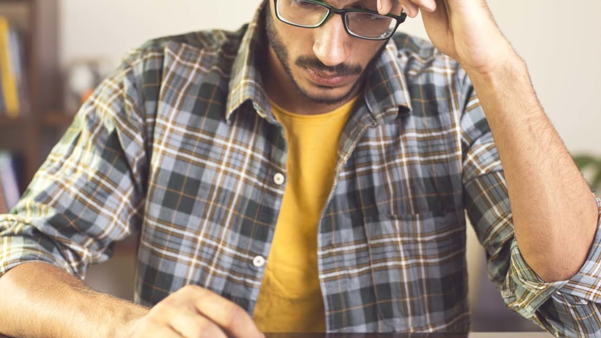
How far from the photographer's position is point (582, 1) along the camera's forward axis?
7.35 feet

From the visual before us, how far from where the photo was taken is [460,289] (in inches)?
47.9

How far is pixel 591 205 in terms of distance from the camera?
0.99m

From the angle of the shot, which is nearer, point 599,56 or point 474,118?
point 474,118

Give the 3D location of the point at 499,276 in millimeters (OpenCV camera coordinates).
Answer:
(333, 180, 1135)

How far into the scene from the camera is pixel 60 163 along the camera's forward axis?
116 centimetres

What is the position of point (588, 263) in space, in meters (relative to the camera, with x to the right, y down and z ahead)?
(0.41, 0.13, 0.96)

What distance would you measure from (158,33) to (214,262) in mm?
1349

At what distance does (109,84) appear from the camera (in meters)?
1.23

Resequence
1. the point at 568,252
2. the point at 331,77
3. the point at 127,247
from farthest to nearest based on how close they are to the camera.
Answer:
1. the point at 127,247
2. the point at 331,77
3. the point at 568,252

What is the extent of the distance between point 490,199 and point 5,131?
1.88 metres

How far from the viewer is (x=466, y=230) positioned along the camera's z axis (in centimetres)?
121

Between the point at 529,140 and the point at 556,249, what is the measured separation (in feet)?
0.52

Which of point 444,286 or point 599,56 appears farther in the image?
point 599,56

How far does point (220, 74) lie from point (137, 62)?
0.51ft

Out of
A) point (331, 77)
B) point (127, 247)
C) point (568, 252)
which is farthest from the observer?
point (127, 247)

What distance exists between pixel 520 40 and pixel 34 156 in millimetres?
1628

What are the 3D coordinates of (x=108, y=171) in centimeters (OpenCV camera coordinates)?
(-33, 0, 116)

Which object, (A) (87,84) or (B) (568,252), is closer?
(B) (568,252)

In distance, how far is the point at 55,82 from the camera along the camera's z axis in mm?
2316

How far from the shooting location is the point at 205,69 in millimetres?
1269

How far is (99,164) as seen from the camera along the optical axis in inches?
45.5

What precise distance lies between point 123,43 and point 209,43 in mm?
1092
